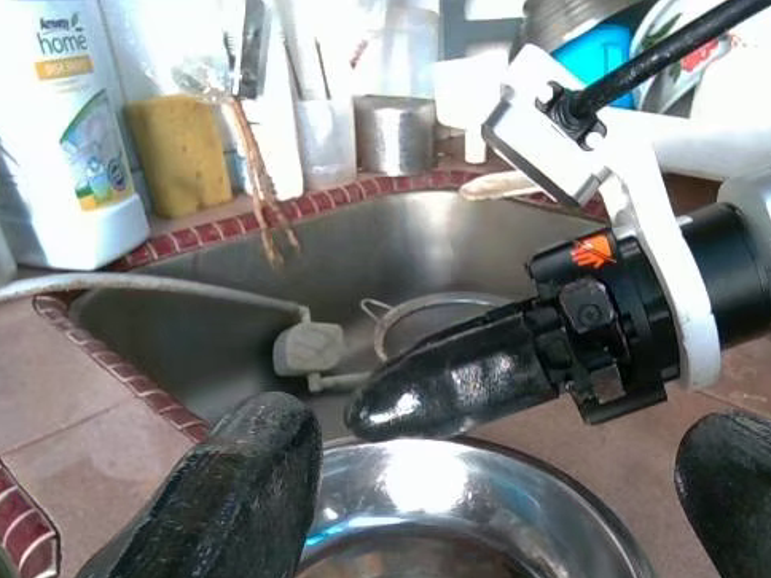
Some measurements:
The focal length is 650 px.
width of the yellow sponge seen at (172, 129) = 2.6 inches.
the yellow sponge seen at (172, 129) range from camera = 20.1 inches.
